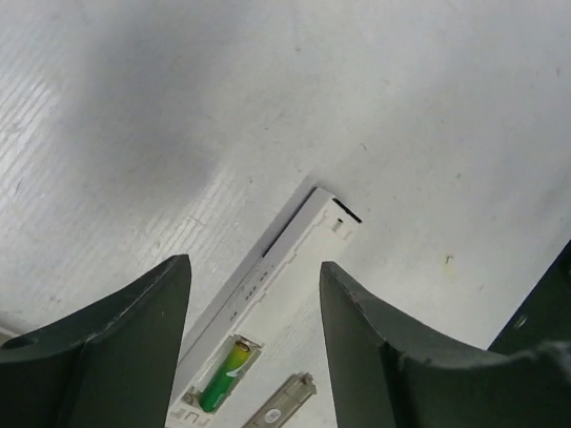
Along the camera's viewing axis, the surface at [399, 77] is 24.2cm out.
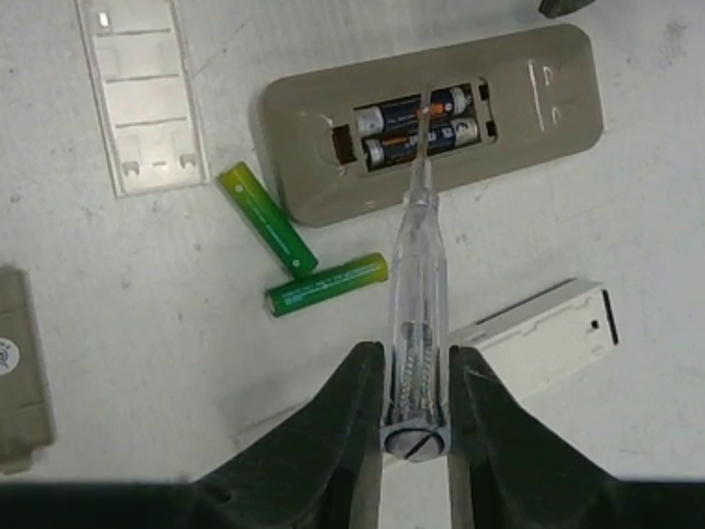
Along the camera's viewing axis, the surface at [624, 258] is 31.0cm out.
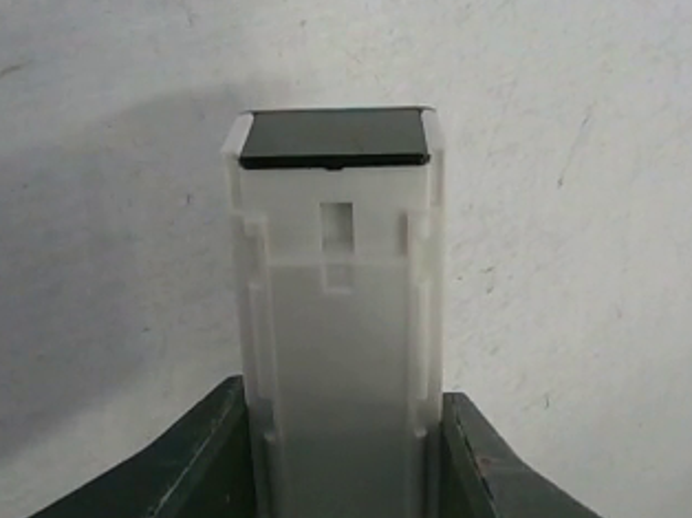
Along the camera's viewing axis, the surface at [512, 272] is 23.4cm out.
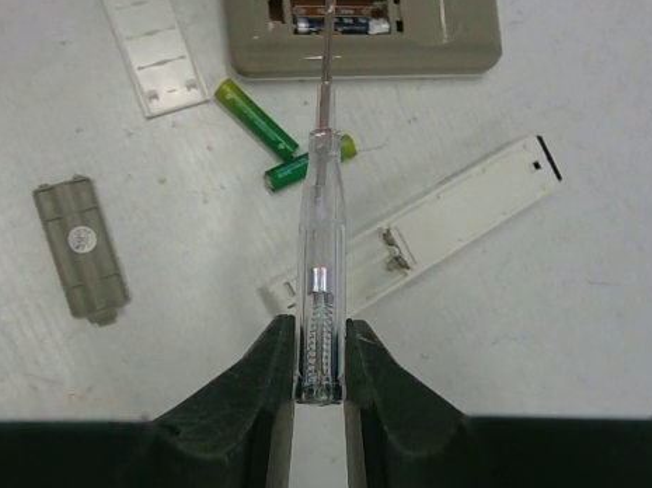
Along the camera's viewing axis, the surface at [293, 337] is 12.7cm out.
